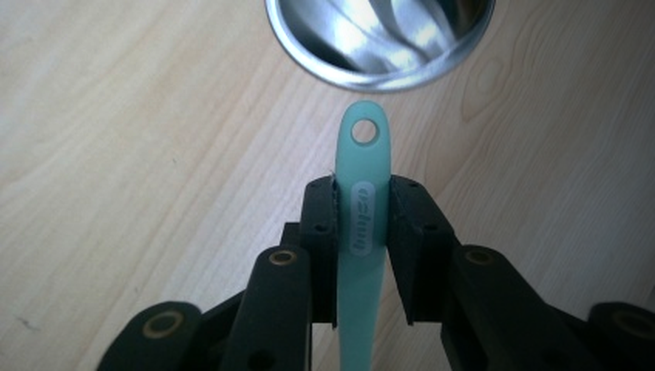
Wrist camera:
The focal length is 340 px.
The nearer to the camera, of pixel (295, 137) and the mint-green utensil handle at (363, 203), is the mint-green utensil handle at (363, 203).
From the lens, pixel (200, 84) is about 214 millimeters away.
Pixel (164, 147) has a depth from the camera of 210 millimeters.
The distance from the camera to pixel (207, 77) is 214 millimeters.
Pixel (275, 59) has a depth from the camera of 213 millimeters.
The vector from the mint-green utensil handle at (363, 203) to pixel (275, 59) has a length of 146 millimeters.
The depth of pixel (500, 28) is 208 millimeters.
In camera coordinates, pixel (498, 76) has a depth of 204 millimeters.
